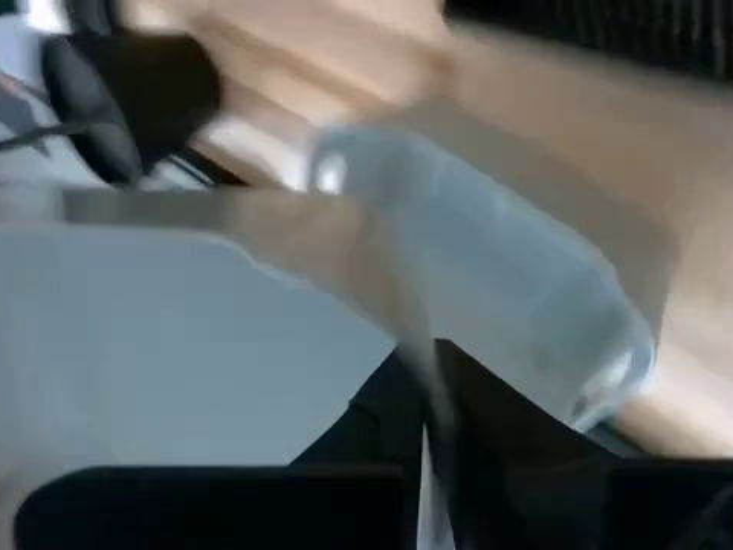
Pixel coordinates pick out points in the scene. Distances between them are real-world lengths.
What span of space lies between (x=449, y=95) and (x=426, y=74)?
0.019m

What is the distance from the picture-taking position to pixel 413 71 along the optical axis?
292 millimetres

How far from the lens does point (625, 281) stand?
0.263 metres

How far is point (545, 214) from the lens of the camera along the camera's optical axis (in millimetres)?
270

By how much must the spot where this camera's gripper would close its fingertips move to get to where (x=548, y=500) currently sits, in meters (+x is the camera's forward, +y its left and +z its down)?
(-0.062, -0.004, 0.002)

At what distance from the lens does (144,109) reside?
35.5 centimetres

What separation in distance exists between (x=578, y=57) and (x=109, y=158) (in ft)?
1.201

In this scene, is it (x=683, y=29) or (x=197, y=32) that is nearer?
(x=683, y=29)

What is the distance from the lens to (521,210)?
0.274m

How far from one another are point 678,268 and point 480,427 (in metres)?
0.232

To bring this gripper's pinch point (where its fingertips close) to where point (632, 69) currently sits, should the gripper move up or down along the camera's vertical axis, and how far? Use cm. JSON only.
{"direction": "up", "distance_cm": 11.2}

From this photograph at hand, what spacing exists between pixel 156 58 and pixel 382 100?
6.90 inches

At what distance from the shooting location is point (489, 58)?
0.257 m

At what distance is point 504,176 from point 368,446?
0.781 feet

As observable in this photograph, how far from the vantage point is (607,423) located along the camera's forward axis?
325 mm

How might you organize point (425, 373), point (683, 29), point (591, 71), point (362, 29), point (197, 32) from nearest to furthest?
point (425, 373)
point (683, 29)
point (591, 71)
point (362, 29)
point (197, 32)

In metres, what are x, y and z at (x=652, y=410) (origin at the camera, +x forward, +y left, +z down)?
(0.301, -0.179, 0.085)

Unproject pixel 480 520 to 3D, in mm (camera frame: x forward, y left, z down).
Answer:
(67, -16, 34)

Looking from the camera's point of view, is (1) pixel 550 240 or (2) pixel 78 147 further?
(2) pixel 78 147

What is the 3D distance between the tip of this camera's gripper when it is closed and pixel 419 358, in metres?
0.017

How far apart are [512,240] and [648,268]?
0.072m

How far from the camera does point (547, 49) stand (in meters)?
0.235

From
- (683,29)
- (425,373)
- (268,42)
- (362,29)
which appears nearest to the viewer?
(425,373)

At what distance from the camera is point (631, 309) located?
26.4 cm

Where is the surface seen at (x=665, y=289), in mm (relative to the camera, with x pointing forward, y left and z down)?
(257, -160, 8)

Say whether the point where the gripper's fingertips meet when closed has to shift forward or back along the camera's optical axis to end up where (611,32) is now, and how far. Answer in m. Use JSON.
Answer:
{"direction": "forward", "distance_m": 0.098}

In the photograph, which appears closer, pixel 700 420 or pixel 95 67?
pixel 700 420
